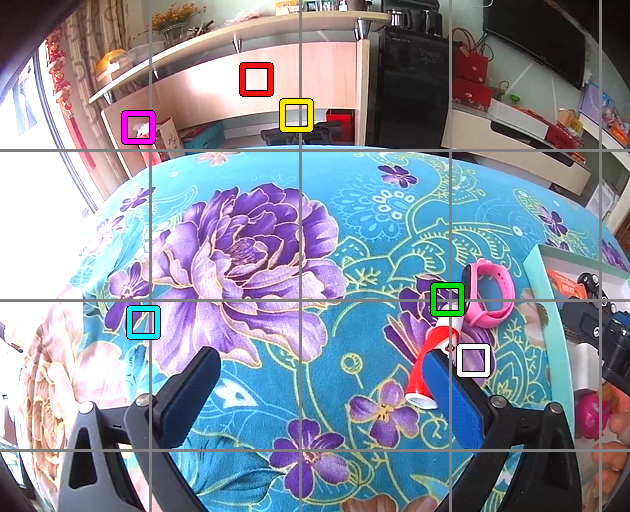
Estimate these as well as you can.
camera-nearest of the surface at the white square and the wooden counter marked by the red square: The surface at the white square.
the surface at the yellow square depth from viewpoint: 1239 millimeters.
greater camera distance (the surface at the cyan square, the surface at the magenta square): The surface at the magenta square.
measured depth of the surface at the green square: 168 millimeters.
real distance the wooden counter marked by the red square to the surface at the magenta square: 669 millimeters.
